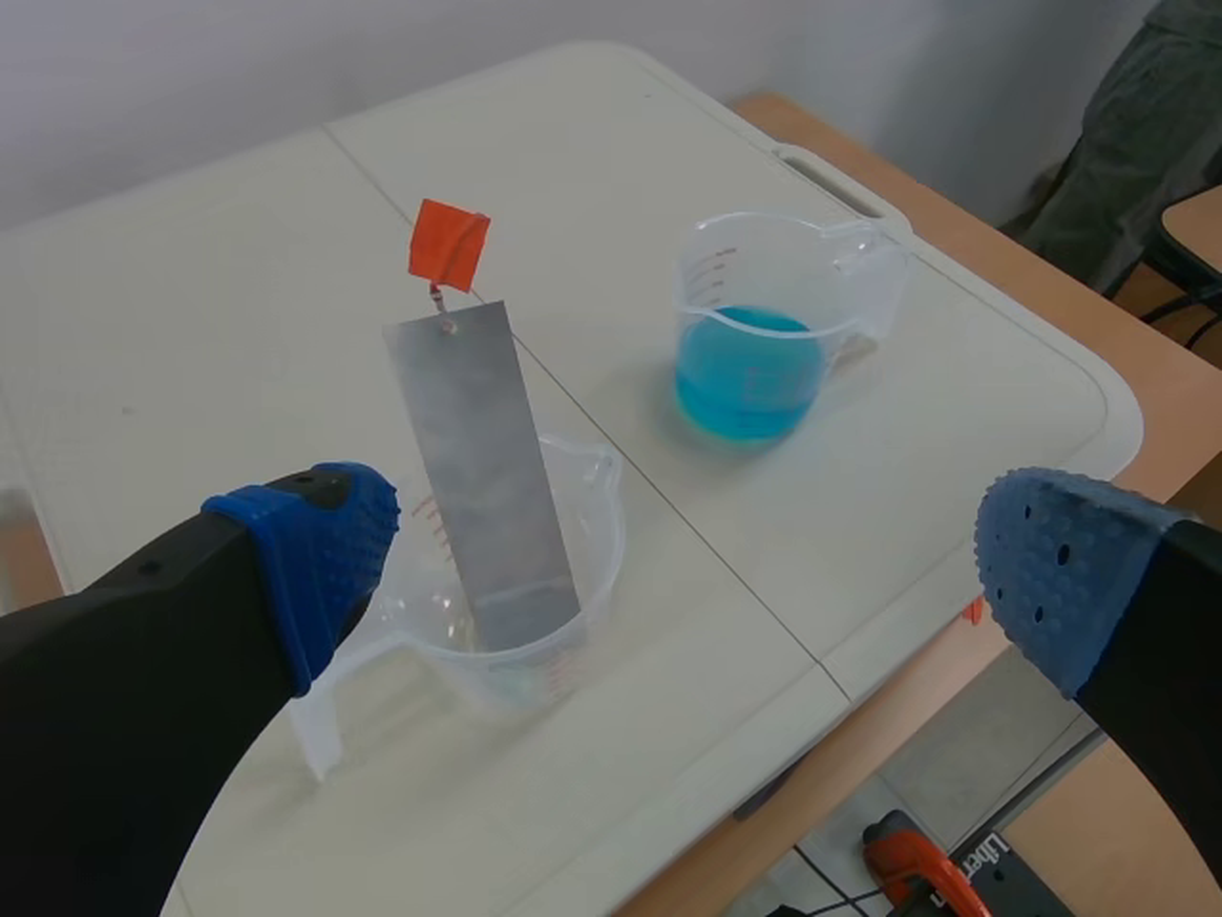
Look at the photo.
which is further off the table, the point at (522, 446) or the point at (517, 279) The point at (522, 446)
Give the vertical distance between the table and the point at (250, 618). 9.2 in
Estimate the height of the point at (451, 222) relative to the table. 6.6 in
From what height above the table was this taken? 12.3 in
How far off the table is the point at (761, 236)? 2.8 in
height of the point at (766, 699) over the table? 0.0 in
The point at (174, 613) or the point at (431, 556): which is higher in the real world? The point at (174, 613)
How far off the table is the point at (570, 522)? 1.9 in
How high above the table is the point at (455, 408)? 3.9 in
